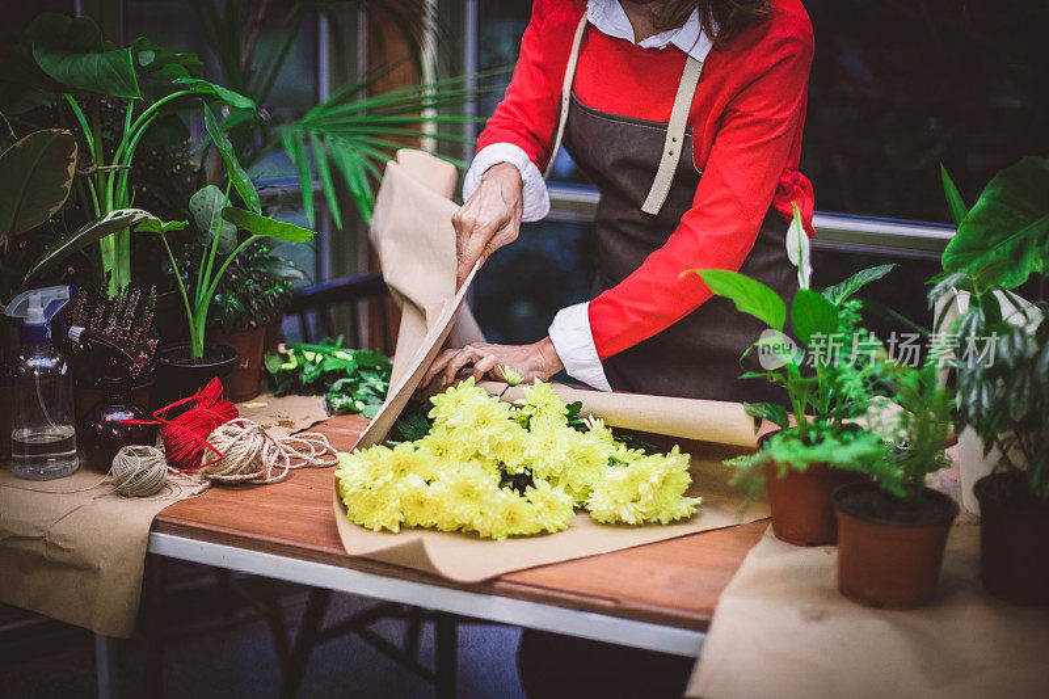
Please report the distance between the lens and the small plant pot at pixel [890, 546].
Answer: 146.7 centimeters
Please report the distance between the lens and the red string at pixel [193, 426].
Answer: 185.7 centimeters
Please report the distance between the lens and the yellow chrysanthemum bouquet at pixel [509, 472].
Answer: 169.3 centimeters
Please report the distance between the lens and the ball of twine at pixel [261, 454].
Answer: 180.0 centimeters
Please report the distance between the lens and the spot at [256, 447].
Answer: 179.2 centimeters
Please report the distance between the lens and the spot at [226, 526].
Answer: 167.5 centimeters
